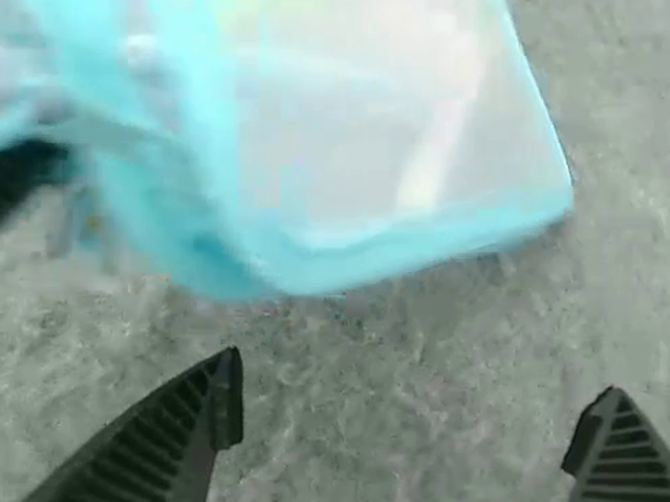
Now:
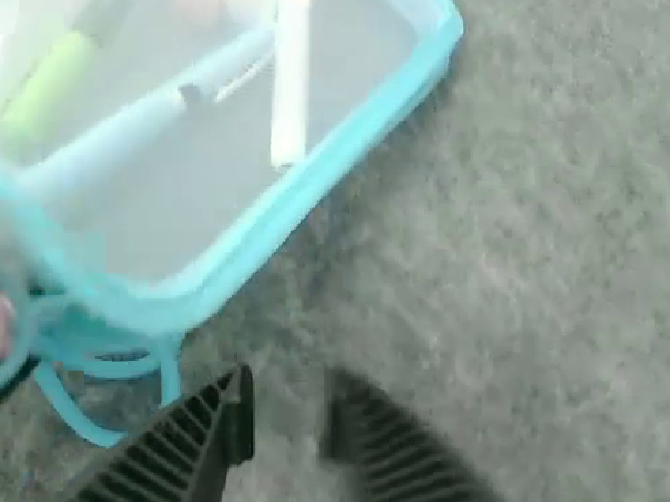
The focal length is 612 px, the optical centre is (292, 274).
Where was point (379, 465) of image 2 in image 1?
on the gripper
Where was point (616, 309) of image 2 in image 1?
out of view
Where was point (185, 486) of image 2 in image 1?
on the gripper
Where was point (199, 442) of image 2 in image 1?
on the gripper
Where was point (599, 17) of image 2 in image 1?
out of view
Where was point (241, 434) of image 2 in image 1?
on the gripper
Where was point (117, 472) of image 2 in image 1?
on the gripper
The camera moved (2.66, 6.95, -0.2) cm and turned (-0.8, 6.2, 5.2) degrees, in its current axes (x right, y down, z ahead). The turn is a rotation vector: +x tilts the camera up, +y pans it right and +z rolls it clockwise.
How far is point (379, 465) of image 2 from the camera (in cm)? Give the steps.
Match in image 1: it moves with the camera, so can't triangulate
Depth ≈ 9.7 cm
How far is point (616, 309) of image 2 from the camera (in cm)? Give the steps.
Match in image 1: out of view, so can't triangulate
Depth ≈ 24.5 cm
